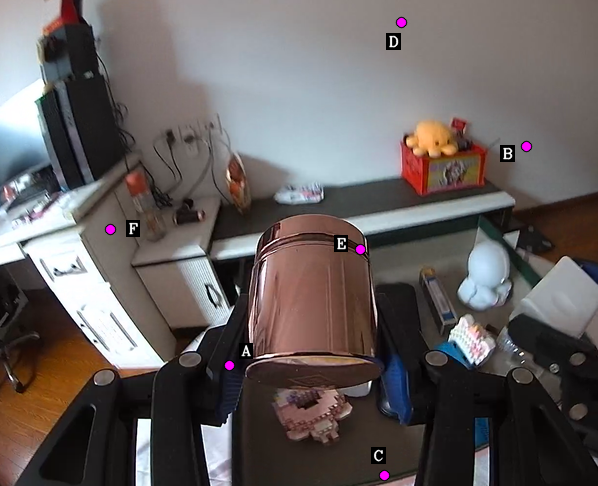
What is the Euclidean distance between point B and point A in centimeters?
That's roughly 179.5 centimeters.
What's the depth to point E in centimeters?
Approximately 10.6 centimeters.
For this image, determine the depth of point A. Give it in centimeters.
Maybe 7.8 centimeters.
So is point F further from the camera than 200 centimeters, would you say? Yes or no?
No.
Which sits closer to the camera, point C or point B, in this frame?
Point C is the nearer one.
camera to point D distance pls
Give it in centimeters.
Close to 91.3 centimeters.
